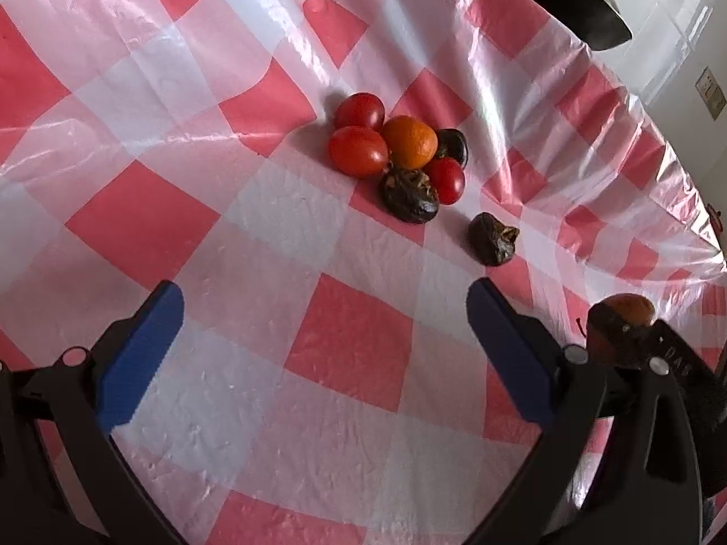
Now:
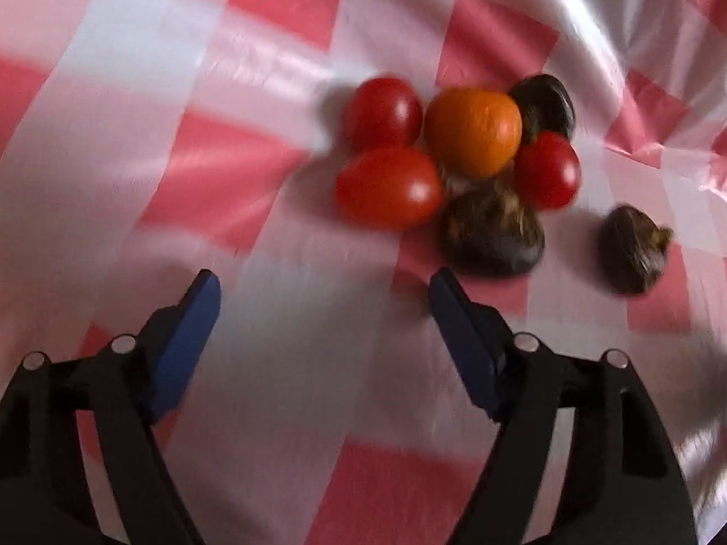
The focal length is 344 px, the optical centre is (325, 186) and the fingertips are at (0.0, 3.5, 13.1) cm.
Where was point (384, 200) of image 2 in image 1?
[355, 155]
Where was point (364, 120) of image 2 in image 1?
[353, 113]
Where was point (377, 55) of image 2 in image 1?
[363, 85]
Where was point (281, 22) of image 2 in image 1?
[321, 40]
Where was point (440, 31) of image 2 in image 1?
[404, 85]
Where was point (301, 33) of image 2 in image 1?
[328, 52]
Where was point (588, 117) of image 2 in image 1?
[476, 168]
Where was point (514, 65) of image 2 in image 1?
[439, 120]
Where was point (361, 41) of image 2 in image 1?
[357, 73]
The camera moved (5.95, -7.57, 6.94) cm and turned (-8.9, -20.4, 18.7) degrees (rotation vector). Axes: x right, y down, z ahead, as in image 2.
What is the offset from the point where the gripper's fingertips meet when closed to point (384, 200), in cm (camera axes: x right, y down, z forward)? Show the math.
Same point in image 1: (355, 155)
Lens distortion: small
Corrected for the turn = (355, 155) rotated by (8.9, 20.4, -18.7) degrees = (466, 64)
Parallax in y = 64 - 200 = -136 px
Pixels from centre = 64 - 186 = -122 px
Depth = (focal length · move down - pixels from centre · move ahead) / parallax = (344 · (-7.57) - (-122) · 6.94) / (-136) = (-2604.08 - (-846.68)) / (-136) = -1757.4 / (-136) = 12.9 cm
Right of the camera = (x - centre x) · depth / focal length = (384 - 325) · 12.9 / 344 = 2.2 cm
Down from the camera = (y - centre y) · depth / focal length = (200 - 186) · 12.9 / 344 = 0.5 cm
Offset = (right, down, depth) - fingertips = (2.2, 0.5, 12.9) - (0.0, 3.5, 13.1) = (2.2, -3.0, -0.2) cm
Would the fingertips close on that exact spot? no
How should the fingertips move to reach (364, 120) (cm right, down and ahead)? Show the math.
Same point in image 1: (353, 113)
Lens distortion: small
Corrected for the turn = (353, 113) rotated by (8.9, 20.4, -18.7) degrees = (449, 18)
Parallax in y = 18 - 120 = -102 px
Pixels from centre = 18 - 186 = -168 px
Depth = (focal length · move down - pixels from centre · move ahead) / parallax = (344 · (-7.57) - (-168) · 6.94) / (-102) = (-2604.08 - (-1165.92)) / (-102) = -1438.16 / (-102) = 14.1 cm
Right of the camera = (x - centre x) · depth / focal length = (364 - 325) · 14.1 / 344 = 1.6 cm
Down from the camera = (y - centre y) · depth / focal length = (120 - 186) · 14.1 / 344 = -2.7 cm
Offset = (right, down, depth) - fingertips = (1.6, -2.7, 14.1) - (0.0, 3.5, 13.1) = (1.6, -6.2, 1.0) cm
Would the fingertips close on that exact spot? no
